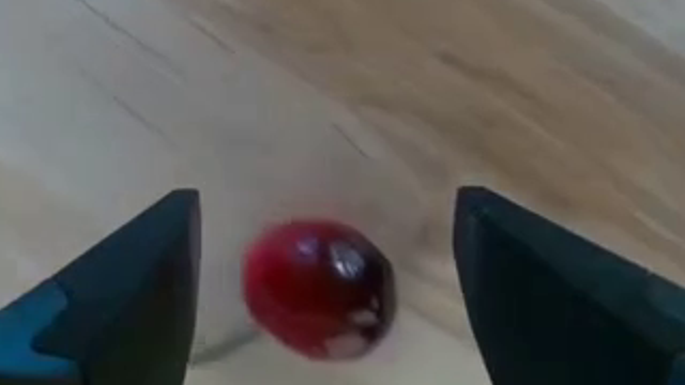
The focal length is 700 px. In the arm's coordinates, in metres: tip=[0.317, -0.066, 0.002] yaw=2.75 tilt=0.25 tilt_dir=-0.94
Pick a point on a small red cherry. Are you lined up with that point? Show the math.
Small red cherry: pixel (317, 287)
Where the gripper would land: (340, 207)
Offset right in the image ≈ -0.002 m
Offset up in the image ≈ -0.011 m
Image right, in the arm's axes = (cos(yaw), sin(yaw)) = (cos(2.75), sin(2.75)) = (-0.924, 0.382)
Image up, in the arm's axes = (-sin(yaw), cos(yaw)) = (-0.382, -0.924)
Move = offset right · image right + offset up · image up = -0.002 · (-0.924, 0.382) + (-0.011) · (-0.382, -0.924) = (0.006, 0.009) m
New position = tip + move = (0.317, -0.066) + (0.006, 0.009) = (0.323, -0.057) m
Distance to move = √(0.006² + 0.009²) = 0.011 m
Lined up (within 0.02 m)? 0.011 < 0.02, so yes
